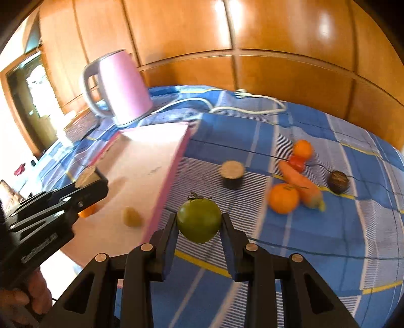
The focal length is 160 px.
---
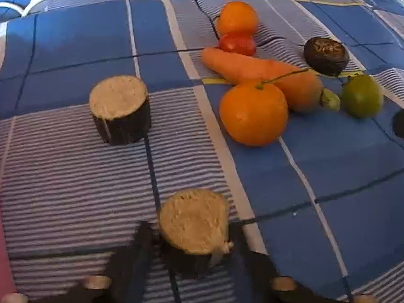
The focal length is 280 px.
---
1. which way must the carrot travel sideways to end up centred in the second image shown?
Left.
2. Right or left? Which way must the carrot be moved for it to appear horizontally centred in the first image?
Left.
